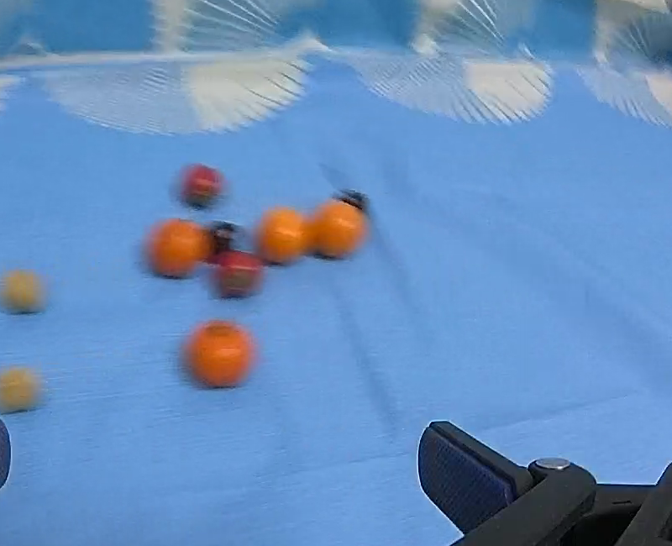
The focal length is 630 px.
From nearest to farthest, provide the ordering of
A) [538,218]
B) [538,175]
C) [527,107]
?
[538,218], [538,175], [527,107]

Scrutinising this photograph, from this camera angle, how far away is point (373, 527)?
1.019ft

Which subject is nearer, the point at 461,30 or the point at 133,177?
the point at 133,177

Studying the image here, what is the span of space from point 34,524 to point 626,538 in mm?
291

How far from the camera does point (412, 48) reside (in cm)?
71.0

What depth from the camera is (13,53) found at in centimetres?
55.0

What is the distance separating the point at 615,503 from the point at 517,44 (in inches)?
30.61

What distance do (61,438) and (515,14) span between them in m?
0.709

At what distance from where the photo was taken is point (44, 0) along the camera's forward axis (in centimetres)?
53.5

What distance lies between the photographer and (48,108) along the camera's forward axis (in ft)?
1.784

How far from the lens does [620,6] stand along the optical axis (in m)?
0.772

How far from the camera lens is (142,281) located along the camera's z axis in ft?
1.354

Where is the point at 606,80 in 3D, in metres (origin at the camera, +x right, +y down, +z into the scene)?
(0.403, -0.272, 0.825)

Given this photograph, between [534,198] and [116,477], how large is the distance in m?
0.435

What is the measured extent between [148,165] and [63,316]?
0.177 m

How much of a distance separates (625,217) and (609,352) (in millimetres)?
198

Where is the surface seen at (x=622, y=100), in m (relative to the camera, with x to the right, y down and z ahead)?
(0.403, -0.231, 0.782)

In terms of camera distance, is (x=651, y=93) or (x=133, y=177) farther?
(x=651, y=93)

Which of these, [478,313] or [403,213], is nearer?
[478,313]

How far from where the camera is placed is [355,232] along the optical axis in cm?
45.4

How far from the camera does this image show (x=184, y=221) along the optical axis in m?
0.420

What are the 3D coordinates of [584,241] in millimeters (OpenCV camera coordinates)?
(223, -28, 531)

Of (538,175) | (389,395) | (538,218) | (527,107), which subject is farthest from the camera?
(527,107)
